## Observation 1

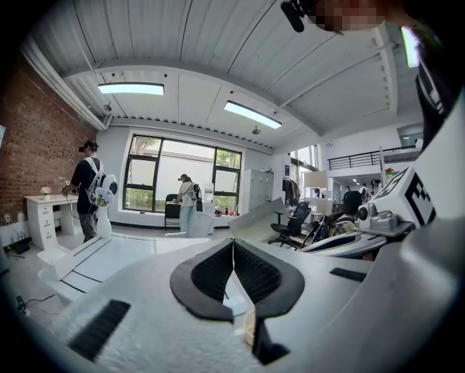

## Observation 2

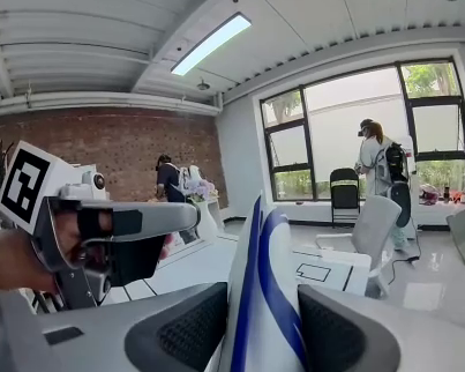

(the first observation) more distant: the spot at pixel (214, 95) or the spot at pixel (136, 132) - The spot at pixel (136, 132)
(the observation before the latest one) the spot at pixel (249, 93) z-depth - 1.41 m
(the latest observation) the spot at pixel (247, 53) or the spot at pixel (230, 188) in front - The spot at pixel (247, 53)
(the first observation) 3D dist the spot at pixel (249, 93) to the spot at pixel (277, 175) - 2.91 m
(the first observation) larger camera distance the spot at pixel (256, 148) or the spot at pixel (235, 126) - The spot at pixel (256, 148)
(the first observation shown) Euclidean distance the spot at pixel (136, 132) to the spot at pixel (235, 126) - 2.87 m
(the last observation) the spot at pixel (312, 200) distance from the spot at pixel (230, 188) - 1.91 m
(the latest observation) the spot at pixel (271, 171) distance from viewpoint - 3.60 m
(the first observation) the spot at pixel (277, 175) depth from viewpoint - 3.73 m
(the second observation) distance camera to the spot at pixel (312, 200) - 3.06 m
